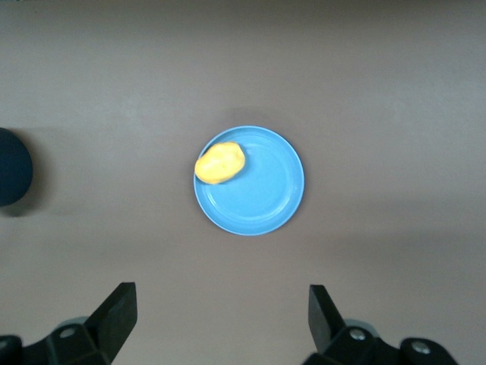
jaw tips to the potato at pixel (219, 163) forward along the gripper's axis: 34.9 centimetres
gripper-frame up/down to the potato at pixel (219, 163): Up 5.5 centimetres
distance, fingertips to the plate at pixel (266, 197): 39.3 centimetres
the potato at pixel (219, 163) offset from gripper (L/R): Left 3.0 centimetres
